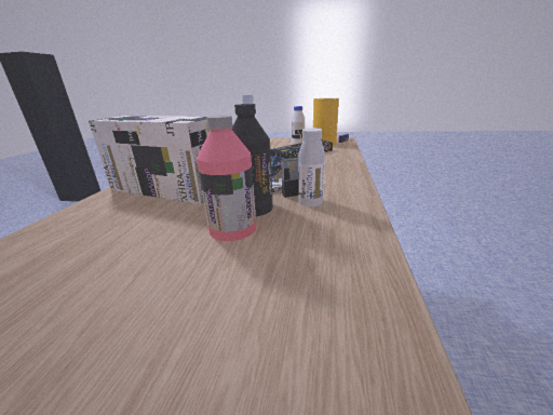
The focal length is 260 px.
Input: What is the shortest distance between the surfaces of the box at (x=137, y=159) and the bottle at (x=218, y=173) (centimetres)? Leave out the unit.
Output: 8
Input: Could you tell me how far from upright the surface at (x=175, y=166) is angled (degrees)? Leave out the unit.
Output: 0
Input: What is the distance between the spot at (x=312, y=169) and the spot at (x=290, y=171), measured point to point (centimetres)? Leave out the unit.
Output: 6
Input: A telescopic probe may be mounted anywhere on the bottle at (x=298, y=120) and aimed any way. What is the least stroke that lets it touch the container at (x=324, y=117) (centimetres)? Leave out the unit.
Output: 4
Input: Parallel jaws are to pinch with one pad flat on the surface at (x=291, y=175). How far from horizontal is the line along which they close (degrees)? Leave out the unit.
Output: 0
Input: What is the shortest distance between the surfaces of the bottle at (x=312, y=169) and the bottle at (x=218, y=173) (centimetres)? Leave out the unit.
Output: 10
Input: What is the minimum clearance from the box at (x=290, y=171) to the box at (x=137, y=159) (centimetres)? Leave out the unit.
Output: 12
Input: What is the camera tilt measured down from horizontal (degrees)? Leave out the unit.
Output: 25
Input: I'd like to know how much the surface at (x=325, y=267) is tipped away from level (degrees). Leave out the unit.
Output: 0
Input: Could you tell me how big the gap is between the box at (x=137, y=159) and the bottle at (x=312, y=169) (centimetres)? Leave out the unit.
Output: 16
